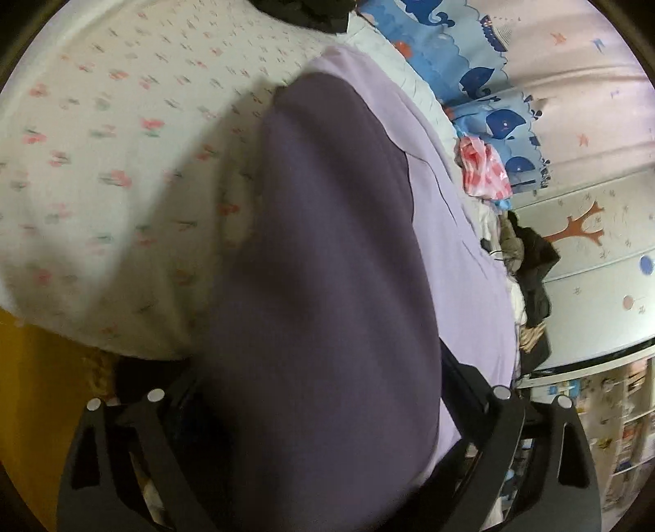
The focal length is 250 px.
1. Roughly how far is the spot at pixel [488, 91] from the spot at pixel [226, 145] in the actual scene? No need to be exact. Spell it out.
one hundred thirty-nine centimetres
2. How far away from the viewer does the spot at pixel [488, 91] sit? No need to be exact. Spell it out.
eighty-three centimetres
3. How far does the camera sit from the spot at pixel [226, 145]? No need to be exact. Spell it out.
seventeen centimetres
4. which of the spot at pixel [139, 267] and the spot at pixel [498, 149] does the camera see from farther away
the spot at pixel [498, 149]
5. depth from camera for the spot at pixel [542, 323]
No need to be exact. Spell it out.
one hundred five centimetres
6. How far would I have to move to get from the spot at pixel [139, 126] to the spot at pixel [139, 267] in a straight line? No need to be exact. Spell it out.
ten centimetres
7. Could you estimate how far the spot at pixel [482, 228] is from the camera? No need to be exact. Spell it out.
ninety-five centimetres
